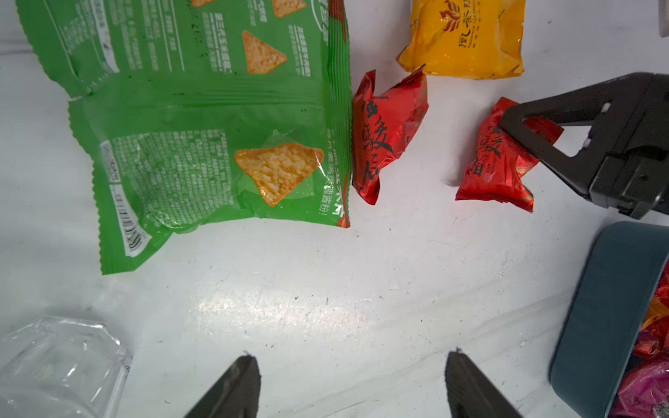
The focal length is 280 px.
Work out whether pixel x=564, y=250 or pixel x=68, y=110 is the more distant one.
Pixel x=564, y=250.

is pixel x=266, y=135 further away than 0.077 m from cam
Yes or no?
Yes.

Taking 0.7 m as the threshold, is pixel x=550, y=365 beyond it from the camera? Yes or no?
No.

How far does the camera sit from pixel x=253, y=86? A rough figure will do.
0.12 m.

